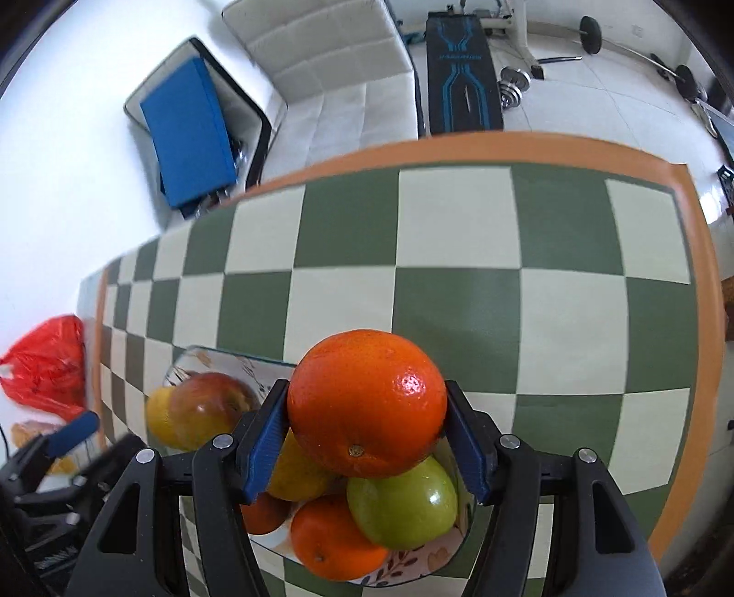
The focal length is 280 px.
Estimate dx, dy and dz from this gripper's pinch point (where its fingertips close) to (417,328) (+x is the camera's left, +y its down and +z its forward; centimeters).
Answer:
(-3.2, -2.6, 4.2)

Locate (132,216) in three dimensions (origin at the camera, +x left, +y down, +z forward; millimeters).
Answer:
(799, -327, 686)

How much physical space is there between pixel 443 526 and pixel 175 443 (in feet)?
0.667

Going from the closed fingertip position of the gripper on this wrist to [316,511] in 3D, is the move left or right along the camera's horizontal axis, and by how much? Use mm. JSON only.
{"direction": "left", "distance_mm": 29}

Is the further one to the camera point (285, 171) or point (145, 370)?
point (285, 171)

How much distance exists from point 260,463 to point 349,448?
2.9cm

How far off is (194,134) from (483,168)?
817mm

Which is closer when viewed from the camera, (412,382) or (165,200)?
(412,382)

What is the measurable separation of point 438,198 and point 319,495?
0.203m

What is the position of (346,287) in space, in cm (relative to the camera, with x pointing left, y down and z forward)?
(1.2, -1.7, 19.2)

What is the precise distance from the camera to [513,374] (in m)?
0.147

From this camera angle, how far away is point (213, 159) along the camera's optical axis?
2.074 feet

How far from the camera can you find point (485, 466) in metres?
0.063

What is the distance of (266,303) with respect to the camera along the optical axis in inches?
8.47

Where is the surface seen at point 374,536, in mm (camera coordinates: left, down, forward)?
(-5, 109, 105)

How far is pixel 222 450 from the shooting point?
65 millimetres

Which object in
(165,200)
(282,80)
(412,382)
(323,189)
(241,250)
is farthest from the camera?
(165,200)

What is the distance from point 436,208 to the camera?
0.580 ft

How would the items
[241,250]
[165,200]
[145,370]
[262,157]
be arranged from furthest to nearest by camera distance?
[165,200]
[262,157]
[145,370]
[241,250]

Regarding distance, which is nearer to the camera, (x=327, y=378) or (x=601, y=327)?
(x=327, y=378)

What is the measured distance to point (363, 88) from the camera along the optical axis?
59.8 cm

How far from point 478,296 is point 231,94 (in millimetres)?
915

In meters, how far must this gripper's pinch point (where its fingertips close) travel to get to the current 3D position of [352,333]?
0.042

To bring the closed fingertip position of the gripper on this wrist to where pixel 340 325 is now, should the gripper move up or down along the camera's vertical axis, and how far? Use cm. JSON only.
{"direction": "up", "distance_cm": 2.8}

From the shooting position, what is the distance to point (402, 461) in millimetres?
85

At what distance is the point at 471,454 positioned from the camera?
2.78 inches

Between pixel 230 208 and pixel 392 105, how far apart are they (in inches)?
21.51
